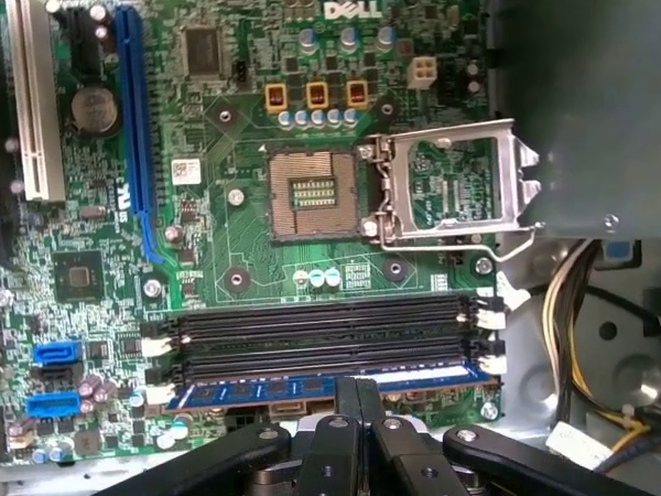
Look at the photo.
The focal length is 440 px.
1. What is the depth value of the open processor socket @ [315, 193]? Answer in cm. Roughly is fine. Say it as you would aloud.
Twenty centimetres.
2. What is the depth value of the spot at pixel [179, 491]? Answer in cm. Roughly is fine. Say it as you would aloud.
Eight centimetres.
3. What is the depth value of the ram @ [270, 390]? Answer in cm. Roughly is fine. Say it as you would aloud.
Eighteen centimetres.
4. What is the depth value of the spot at pixel [100, 109]? Answer in cm. Roughly is fine. Say it as you would aloud.
Nineteen centimetres.
5. What is the depth value of the spot at pixel [550, 100]? Answer in cm. Roughly is fine. Say it as you would aloud.
Eighteen centimetres.
6. What is the depth value of the spot at pixel [408, 400]? Answer in cm. Roughly is fine. Say it as you would aloud.
Twenty centimetres.
